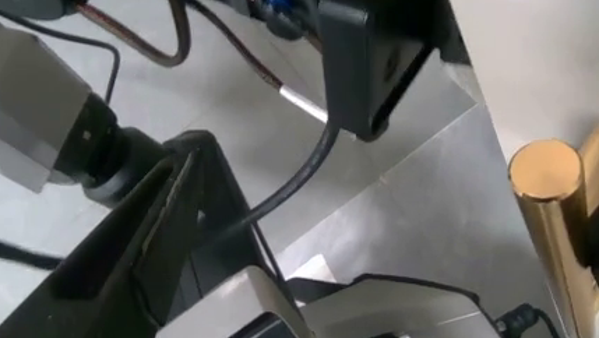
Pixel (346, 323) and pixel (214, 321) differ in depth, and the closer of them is pixel (214, 321).
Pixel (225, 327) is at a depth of forty-two centimetres.
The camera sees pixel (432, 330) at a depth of fifty-six centimetres.
